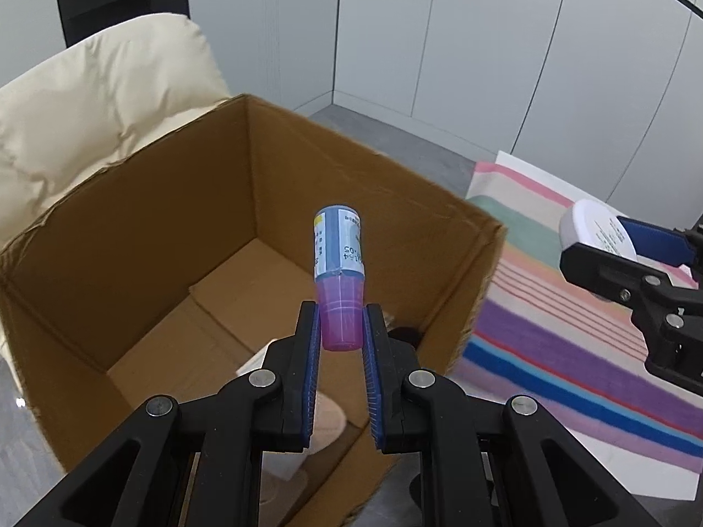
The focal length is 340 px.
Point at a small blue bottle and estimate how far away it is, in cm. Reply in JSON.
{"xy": [339, 250], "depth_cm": 12.8}
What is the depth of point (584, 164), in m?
1.048
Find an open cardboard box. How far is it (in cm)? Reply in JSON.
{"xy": [81, 297], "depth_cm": 24.2}
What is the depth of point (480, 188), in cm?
53.4
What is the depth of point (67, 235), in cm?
20.8
